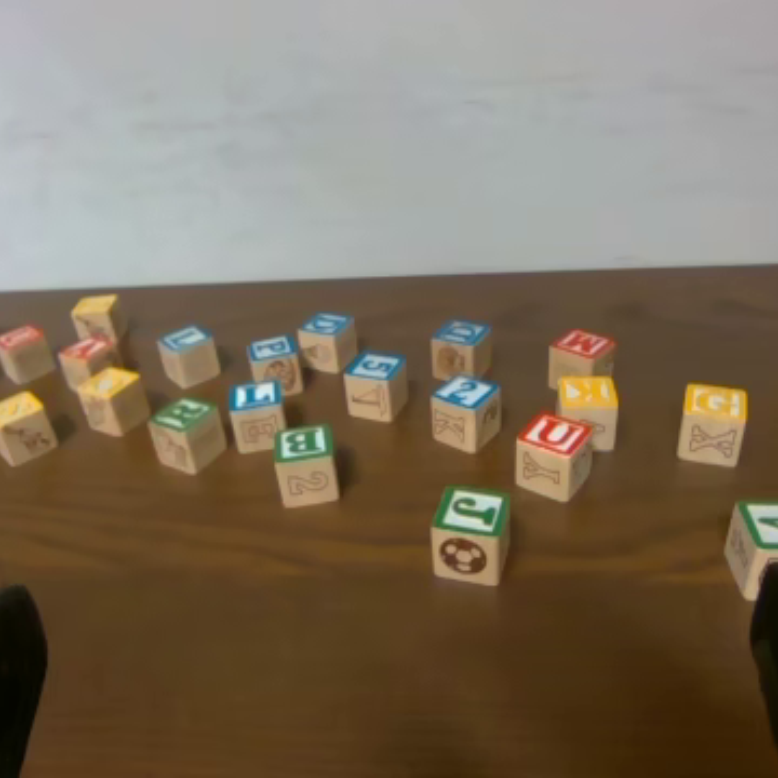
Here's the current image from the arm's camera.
(1) Are my finger tips less than 30cm off from the block at [774, 532]?
Solution: yep
(2) Is the cube at [550, 454] sitting left or right of the fingertips?
Solution: right
(3) Moving forward 9cm along where it's aimed, does the hand stay short of the cube at [550, 454]?
Solution: yep
